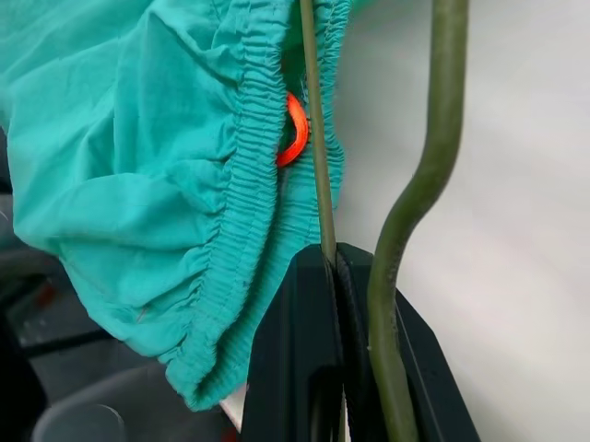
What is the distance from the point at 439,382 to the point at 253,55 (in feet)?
0.305

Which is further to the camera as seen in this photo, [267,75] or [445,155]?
[267,75]

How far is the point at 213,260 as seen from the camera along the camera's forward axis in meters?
0.112

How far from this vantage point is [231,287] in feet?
0.356

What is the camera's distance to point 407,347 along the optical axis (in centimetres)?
6.3

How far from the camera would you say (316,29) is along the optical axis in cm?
9.6

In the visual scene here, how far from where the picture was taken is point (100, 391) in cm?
30.2

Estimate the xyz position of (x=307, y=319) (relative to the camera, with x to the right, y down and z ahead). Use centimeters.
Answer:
(0.3, 1.7, 6.5)

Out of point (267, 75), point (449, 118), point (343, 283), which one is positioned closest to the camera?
point (449, 118)

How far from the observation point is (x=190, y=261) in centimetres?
11.4

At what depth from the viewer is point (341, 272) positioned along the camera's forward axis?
7.9 centimetres

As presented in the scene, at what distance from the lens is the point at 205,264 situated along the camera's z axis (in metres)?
0.112

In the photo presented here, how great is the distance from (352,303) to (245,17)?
85mm

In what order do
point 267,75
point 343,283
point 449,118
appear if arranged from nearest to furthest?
point 449,118 < point 343,283 < point 267,75

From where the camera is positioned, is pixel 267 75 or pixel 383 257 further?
pixel 267 75

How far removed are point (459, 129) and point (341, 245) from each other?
0.139 feet

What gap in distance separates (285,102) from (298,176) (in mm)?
22

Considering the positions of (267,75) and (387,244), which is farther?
(267,75)

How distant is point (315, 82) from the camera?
0.299 ft

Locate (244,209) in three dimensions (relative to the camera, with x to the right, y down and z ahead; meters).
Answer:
(-0.014, -0.003, 0.111)

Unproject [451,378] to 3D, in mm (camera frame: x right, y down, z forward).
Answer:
(27, 26, 59)

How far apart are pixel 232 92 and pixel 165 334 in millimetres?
79
